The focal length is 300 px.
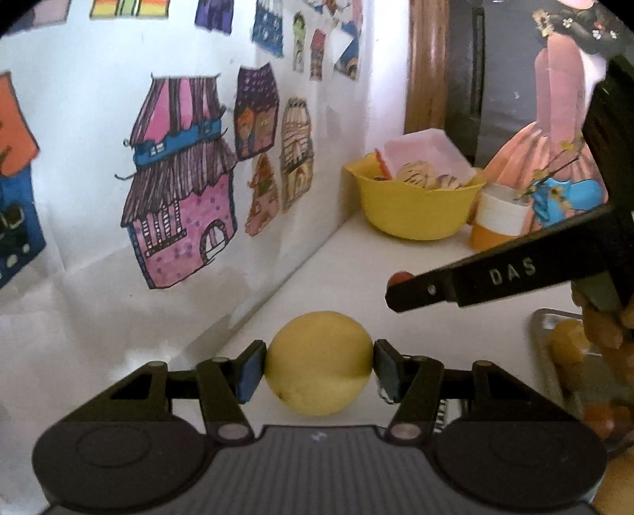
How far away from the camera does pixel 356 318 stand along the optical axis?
261 mm

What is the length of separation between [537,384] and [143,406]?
0.266 metres

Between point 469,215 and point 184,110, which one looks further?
point 469,215

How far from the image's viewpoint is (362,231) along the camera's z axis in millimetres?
434

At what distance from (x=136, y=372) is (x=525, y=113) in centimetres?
83.4

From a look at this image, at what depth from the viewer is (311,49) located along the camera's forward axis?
227 mm

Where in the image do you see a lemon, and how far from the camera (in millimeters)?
(317, 362), 127 millimeters

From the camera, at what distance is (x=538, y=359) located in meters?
0.207

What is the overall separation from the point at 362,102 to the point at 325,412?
472 mm

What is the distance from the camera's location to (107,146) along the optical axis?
3.57 inches

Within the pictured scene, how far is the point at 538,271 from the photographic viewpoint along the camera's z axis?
0.081m

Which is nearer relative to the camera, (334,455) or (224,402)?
(334,455)

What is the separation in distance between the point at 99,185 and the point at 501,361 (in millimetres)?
299

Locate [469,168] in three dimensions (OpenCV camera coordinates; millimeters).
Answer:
(235, -164, 396)

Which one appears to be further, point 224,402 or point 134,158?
point 134,158

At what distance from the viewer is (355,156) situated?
1.474 feet

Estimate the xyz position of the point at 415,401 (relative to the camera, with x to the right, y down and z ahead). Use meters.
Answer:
(0.026, 0.035, 0.072)

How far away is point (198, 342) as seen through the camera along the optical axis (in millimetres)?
191
